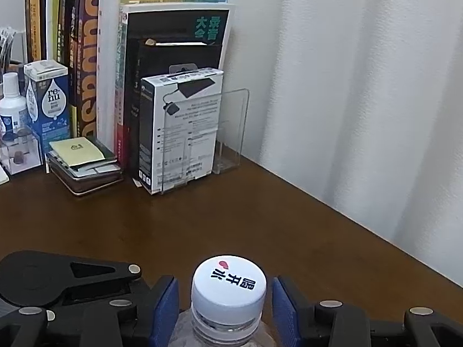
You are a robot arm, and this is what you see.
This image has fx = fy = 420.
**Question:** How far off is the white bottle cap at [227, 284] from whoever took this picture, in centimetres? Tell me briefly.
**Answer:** 15.0 cm.

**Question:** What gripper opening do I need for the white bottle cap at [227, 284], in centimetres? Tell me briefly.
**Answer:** That'd be about 2.7 cm.

